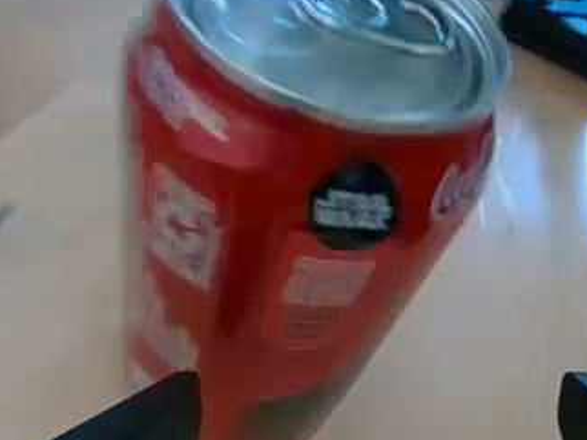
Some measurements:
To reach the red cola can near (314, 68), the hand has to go left.
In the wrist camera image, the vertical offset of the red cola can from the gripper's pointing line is 0.06 m up.
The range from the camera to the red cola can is 0.09 m.
